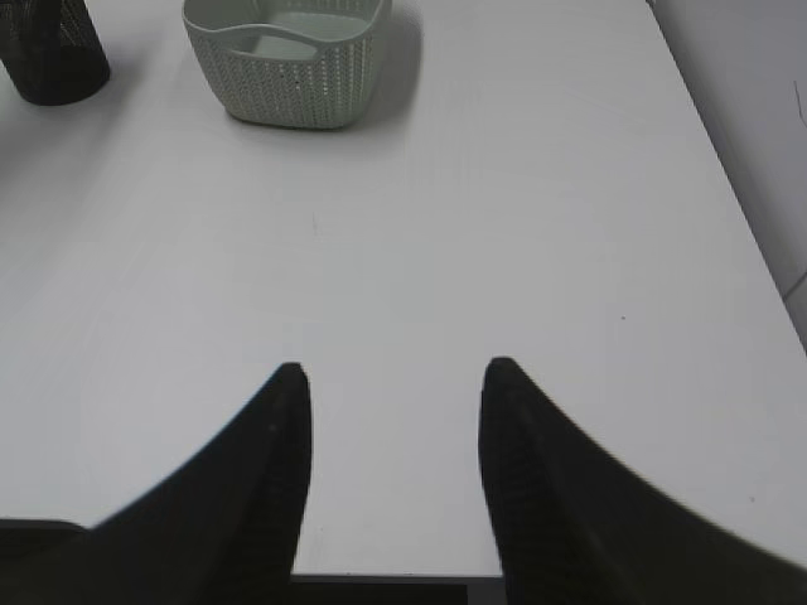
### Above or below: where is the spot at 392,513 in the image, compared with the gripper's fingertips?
Below.

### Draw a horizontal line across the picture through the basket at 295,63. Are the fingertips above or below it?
Below.

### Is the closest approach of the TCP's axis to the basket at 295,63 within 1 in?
No.

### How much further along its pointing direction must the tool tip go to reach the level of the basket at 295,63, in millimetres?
Roughly 375 mm.

